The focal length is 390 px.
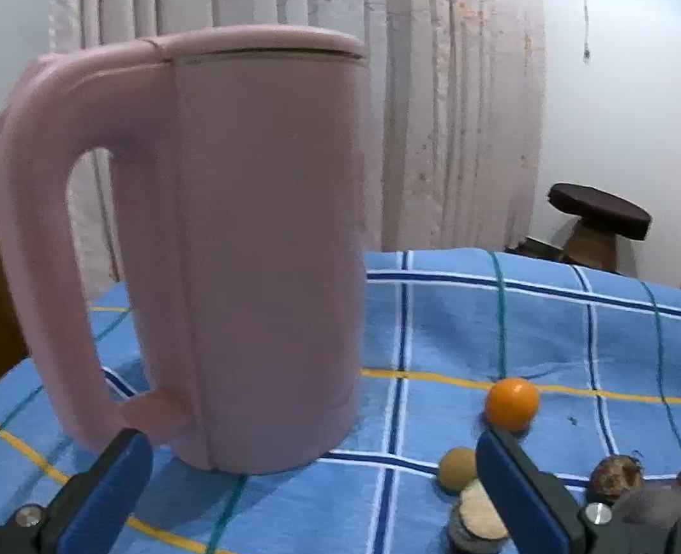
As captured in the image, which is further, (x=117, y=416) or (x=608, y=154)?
(x=608, y=154)

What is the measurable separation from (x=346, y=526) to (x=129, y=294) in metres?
0.149

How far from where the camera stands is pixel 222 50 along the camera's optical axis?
4.26 inches

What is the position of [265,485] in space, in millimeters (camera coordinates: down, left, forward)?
(111, 39, 184)

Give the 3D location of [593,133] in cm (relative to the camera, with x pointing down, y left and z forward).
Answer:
(-92.4, -156.9, 193.2)

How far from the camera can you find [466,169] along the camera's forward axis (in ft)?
5.152

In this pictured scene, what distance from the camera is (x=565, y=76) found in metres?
1.901

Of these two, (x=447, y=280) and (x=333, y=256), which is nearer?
(x=333, y=256)

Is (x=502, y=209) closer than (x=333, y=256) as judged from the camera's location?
No

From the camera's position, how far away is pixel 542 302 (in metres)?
0.274

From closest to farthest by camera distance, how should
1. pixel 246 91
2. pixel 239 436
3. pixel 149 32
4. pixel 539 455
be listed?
pixel 246 91, pixel 239 436, pixel 539 455, pixel 149 32

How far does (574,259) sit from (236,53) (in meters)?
2.128

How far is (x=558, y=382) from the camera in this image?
0.814 ft

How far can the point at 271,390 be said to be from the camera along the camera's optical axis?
17.3 centimetres

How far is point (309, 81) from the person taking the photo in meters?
0.128

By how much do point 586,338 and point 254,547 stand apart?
273mm

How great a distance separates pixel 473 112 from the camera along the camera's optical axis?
58.53 inches

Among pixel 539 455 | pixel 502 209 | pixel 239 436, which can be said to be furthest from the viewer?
pixel 502 209

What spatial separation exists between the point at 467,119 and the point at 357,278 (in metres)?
1.533

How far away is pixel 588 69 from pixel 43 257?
8.796 feet

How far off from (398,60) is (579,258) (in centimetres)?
139.8

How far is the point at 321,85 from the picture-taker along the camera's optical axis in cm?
13.2

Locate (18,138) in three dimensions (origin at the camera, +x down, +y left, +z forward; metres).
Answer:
(-0.042, 0.086, 0.075)
